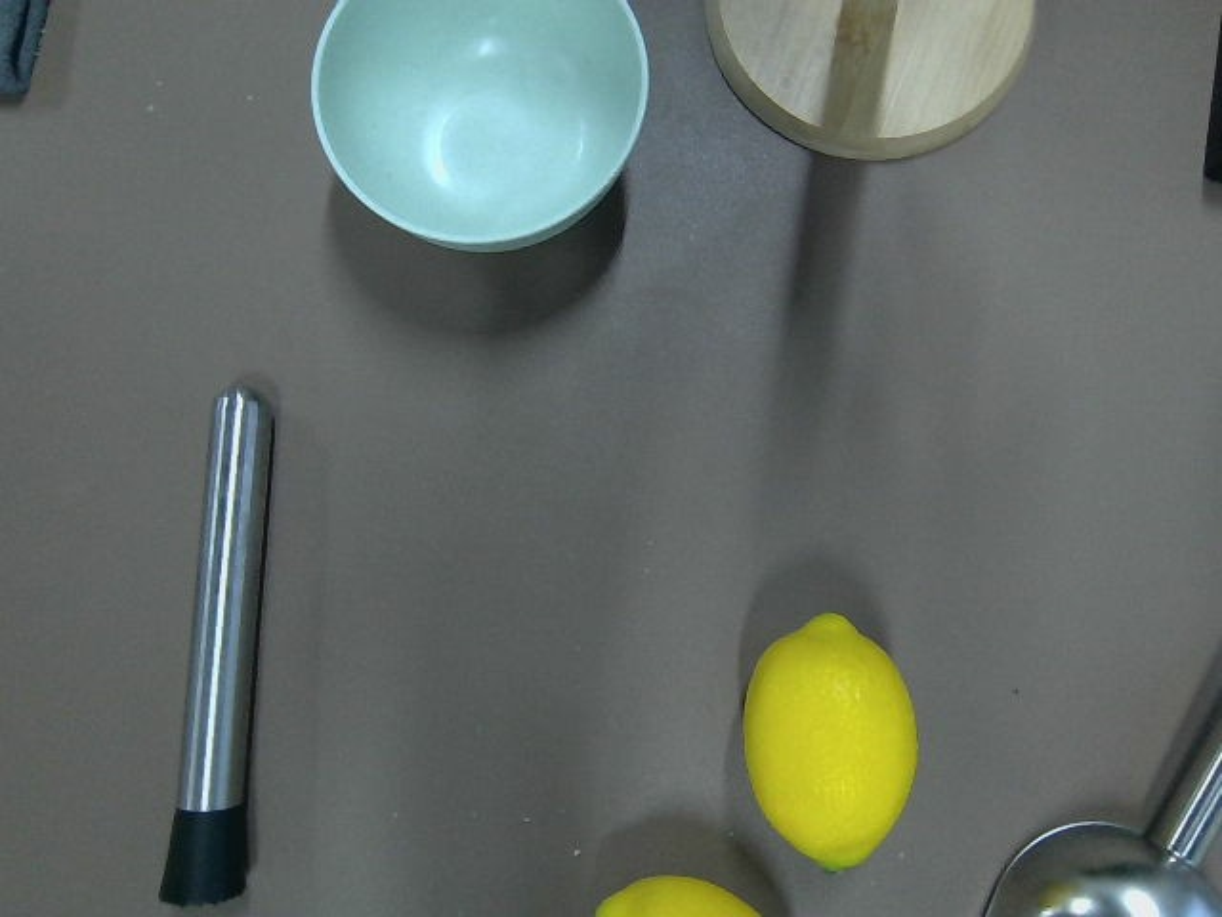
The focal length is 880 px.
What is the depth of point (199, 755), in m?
0.352
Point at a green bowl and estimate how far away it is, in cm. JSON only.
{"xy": [478, 123], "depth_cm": 40.0}
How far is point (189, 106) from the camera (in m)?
0.410
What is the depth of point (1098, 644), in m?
0.372
